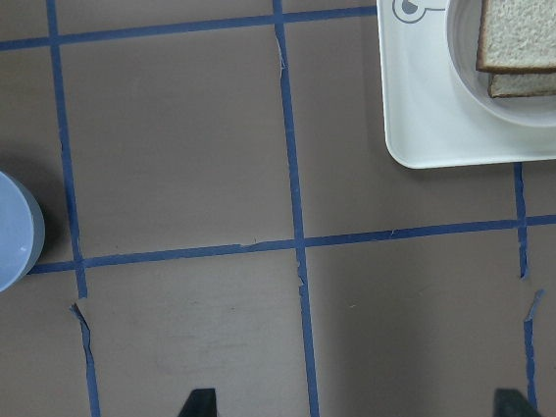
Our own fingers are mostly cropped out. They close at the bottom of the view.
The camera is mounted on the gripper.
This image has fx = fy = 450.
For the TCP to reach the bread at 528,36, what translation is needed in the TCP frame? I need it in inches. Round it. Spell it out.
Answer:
Eight inches right, nine inches up, twelve inches forward.
